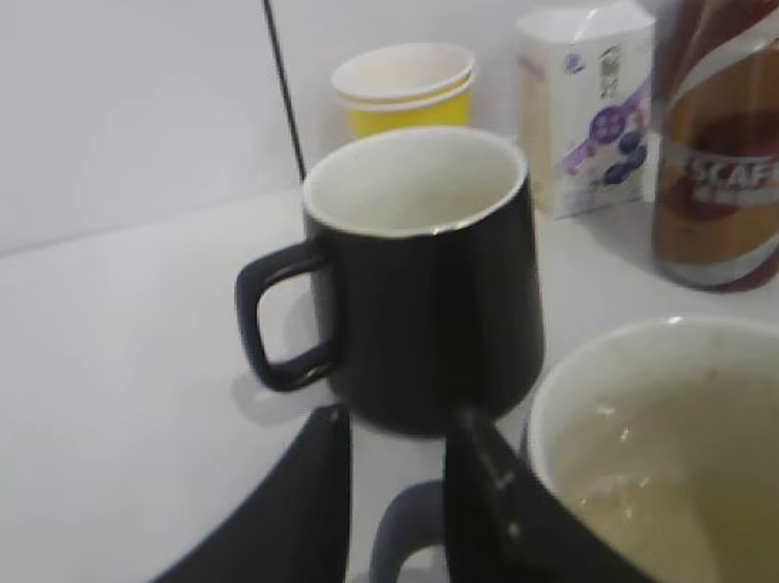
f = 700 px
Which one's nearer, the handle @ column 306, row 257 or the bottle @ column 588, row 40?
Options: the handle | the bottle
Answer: the handle
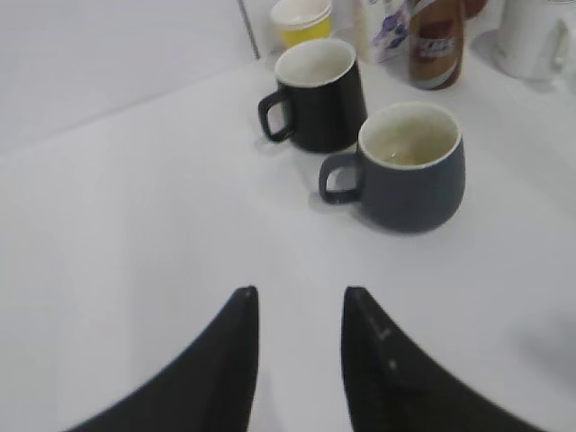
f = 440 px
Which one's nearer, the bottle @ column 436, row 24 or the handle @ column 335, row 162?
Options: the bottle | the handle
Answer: the handle
